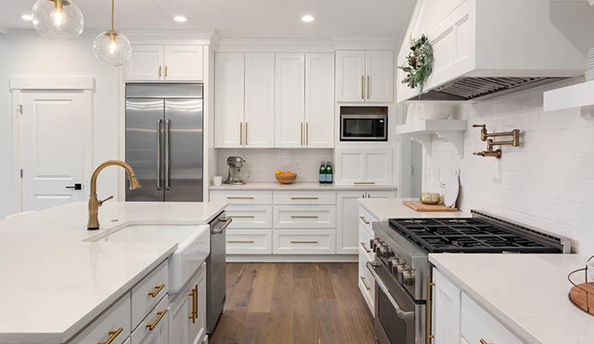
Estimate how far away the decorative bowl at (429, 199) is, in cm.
318.4
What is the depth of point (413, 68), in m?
2.449
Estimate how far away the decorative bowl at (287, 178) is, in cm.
518.0
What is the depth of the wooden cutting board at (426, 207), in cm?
302.3
